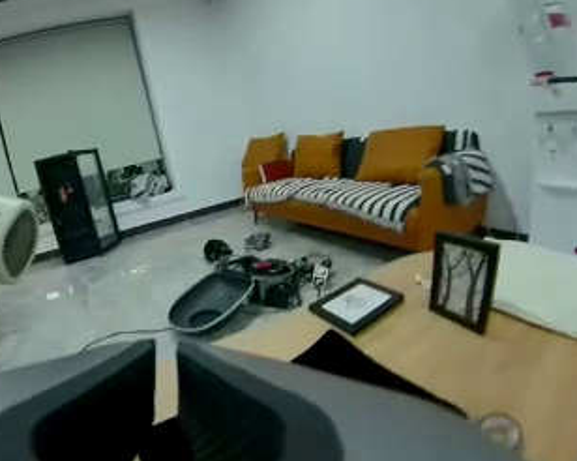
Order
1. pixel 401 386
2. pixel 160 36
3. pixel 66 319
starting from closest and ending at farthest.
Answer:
pixel 401 386 < pixel 66 319 < pixel 160 36

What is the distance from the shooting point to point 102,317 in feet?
4.301

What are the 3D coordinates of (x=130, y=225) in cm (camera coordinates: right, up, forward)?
(-163.6, 3.3, 266.3)

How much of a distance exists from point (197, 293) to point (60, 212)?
5.662ft

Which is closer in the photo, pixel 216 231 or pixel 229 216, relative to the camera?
pixel 216 231

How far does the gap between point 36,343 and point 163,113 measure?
8.196 feet

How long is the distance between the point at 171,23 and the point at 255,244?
2.582 metres

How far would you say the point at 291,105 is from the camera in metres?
2.541

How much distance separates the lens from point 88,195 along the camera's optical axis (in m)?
2.053

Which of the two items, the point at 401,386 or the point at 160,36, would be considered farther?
the point at 160,36

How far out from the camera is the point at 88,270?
6.234 feet

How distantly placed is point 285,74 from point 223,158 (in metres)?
1.180

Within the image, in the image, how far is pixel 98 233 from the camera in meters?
2.150

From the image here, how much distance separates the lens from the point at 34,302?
1.402 metres

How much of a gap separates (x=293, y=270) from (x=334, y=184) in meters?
0.741

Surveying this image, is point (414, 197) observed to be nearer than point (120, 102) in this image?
Yes

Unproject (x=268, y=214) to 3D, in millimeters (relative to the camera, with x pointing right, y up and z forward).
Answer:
(-152, 126, 2323)

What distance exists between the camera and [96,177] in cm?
218.0

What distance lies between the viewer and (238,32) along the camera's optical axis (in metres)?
2.643

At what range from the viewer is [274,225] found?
246.5cm

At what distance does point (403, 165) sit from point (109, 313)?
1.886m

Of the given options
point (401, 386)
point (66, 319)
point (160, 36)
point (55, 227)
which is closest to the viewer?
point (401, 386)

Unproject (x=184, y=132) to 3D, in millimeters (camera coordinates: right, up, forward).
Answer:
(-1067, 1078, 2820)
